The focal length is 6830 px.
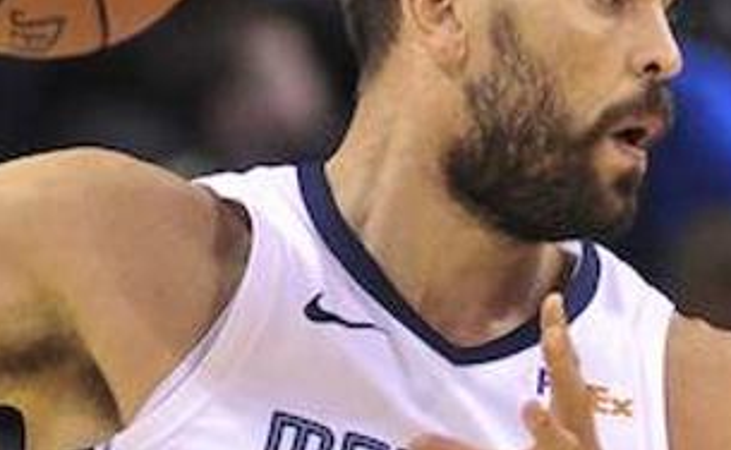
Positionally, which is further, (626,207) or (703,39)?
(703,39)

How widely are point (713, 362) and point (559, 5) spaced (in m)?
0.60

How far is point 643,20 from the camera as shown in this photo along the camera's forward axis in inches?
356

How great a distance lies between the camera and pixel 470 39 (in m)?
9.26

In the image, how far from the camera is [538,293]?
9495 mm

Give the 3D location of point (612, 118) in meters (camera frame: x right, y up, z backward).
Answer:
(0.33, 0.14, -9.01)

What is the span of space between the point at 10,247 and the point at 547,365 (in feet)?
2.94

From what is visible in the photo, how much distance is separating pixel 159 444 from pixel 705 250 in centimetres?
765

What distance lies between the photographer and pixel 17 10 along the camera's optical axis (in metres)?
9.21

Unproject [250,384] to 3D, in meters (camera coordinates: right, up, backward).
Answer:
(-0.15, -0.21, -8.96)

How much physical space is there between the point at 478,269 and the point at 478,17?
0.36 m

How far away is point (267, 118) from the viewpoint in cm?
1670

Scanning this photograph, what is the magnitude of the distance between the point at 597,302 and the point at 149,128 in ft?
25.1

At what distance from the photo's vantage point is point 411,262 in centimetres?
936

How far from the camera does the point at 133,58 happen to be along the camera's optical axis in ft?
57.8

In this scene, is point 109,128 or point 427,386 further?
point 109,128

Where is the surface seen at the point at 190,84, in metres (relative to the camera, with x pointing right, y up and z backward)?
(-0.44, 0.35, -17.26)

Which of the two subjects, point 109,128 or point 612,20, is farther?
point 109,128

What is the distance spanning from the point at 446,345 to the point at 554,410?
2.90 feet

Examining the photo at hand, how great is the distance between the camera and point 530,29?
9123mm

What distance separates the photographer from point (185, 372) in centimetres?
894
